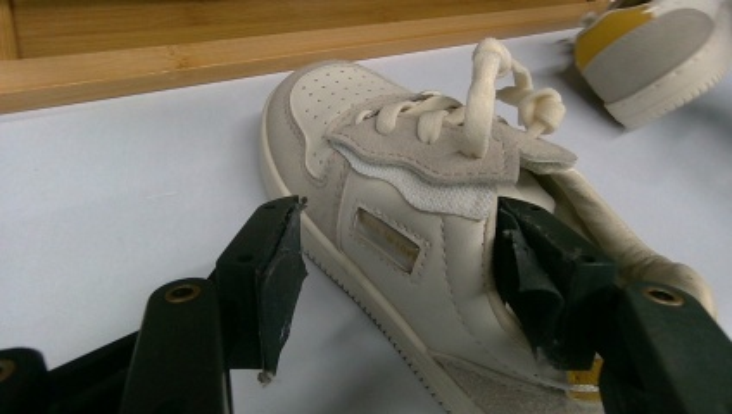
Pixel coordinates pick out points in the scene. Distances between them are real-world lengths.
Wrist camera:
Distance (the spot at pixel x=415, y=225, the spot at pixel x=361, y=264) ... 2 centimetres
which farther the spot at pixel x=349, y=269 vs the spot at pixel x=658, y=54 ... the spot at pixel x=658, y=54
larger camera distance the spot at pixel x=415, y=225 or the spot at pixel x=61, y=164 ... the spot at pixel x=61, y=164
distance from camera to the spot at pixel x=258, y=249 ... 7 centimetres
